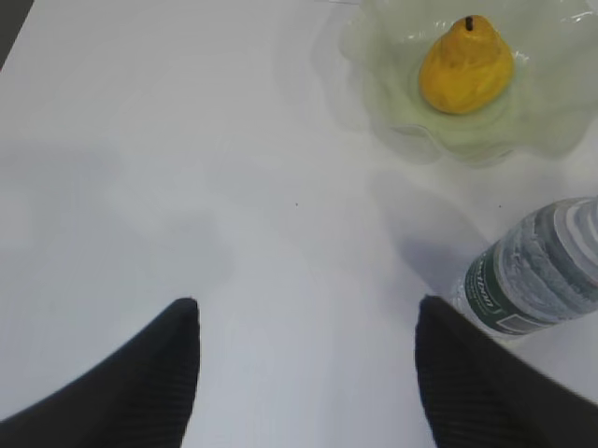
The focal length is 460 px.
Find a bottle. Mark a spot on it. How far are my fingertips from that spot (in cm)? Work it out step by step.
Where the fingertips would meet: at (307, 330), depth ≈ 12.0 cm
Bottle: at (533, 282), depth ≈ 23.6 cm
Forward = object depth - fingertip depth = 23.6 - 12.0 = 11.6 cm
Right of the fingertips ≈ 11.7 cm
Down from the fingertips ≈ 0.6 cm
Distance = √(forward² + right² + down²) = √(11.6² + 11.7² + 0.6²) = 16.5 cm
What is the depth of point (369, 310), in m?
0.338
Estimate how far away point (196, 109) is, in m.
0.411
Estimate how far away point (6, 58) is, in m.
0.452
